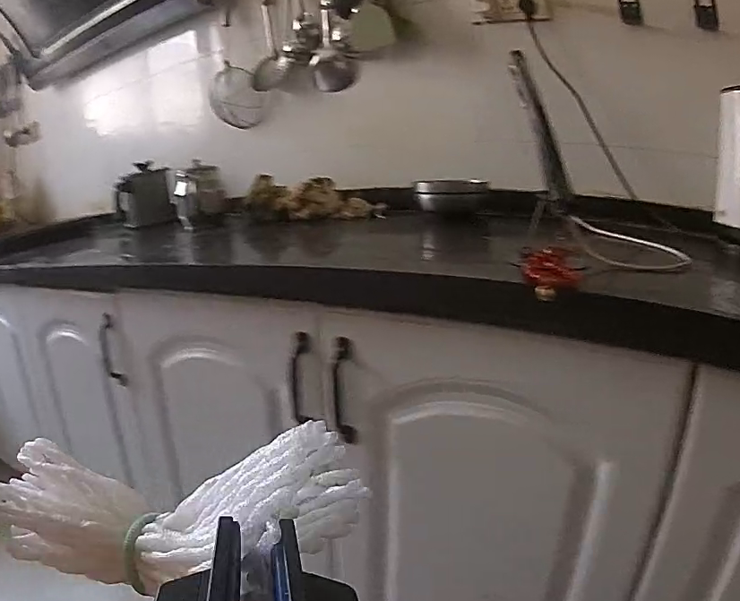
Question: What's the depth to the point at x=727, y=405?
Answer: about 39.7 cm

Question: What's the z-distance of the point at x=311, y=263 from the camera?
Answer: about 59.0 cm

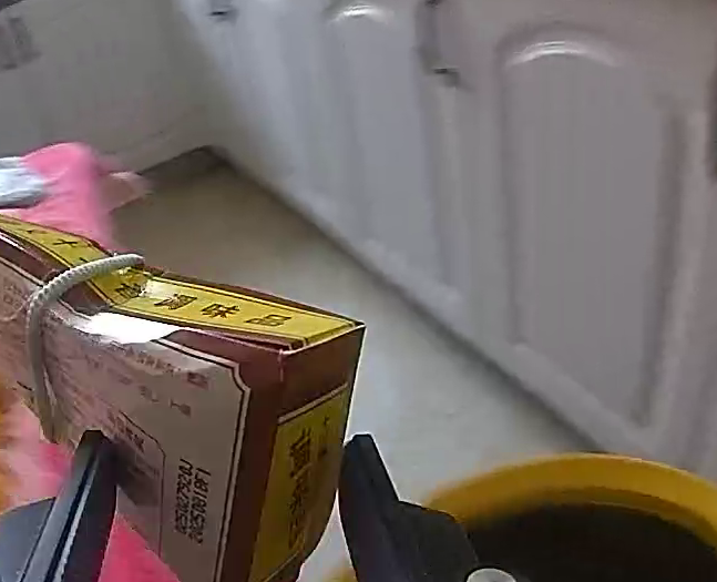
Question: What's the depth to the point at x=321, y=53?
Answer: about 106.9 cm

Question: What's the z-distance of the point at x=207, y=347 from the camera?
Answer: about 10.4 cm

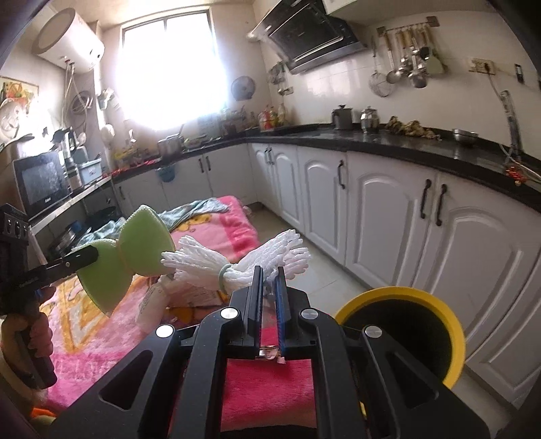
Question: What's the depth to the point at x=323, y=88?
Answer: about 138.1 cm

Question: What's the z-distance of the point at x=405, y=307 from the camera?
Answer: about 33.4 cm

